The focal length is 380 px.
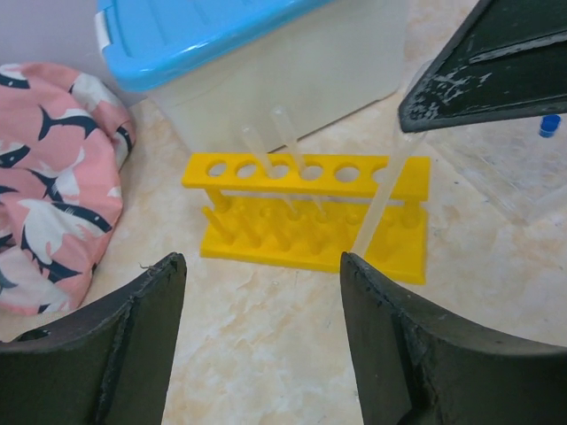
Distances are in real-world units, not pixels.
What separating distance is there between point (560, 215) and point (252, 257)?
0.295m

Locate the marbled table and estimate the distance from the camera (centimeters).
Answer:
[270,354], 35.6 centimeters

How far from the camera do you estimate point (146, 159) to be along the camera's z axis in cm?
54.4

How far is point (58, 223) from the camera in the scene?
1.431 feet

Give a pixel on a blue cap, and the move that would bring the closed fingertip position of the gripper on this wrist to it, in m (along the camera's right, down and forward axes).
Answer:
(548, 125), offset (0.284, -0.110, 0.262)

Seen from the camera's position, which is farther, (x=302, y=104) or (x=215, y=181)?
(x=302, y=104)

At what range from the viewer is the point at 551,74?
0.447ft

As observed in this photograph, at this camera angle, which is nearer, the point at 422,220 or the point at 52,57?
the point at 422,220

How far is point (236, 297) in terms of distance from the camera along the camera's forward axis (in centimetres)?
39.6

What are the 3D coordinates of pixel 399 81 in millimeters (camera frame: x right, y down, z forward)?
(142, -162, 481)

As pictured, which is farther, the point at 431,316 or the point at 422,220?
the point at 422,220

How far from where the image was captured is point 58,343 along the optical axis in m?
0.059

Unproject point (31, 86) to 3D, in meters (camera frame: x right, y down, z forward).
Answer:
(-0.343, -0.172, 0.496)

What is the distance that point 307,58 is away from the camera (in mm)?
395

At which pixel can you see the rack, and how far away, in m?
(306,177), 0.352 m

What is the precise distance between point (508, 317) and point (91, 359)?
350 millimetres

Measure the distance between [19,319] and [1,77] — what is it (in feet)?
1.053

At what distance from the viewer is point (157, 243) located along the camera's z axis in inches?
18.02

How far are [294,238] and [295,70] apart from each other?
0.576ft

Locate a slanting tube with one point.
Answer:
(378, 212)

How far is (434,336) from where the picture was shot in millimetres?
74
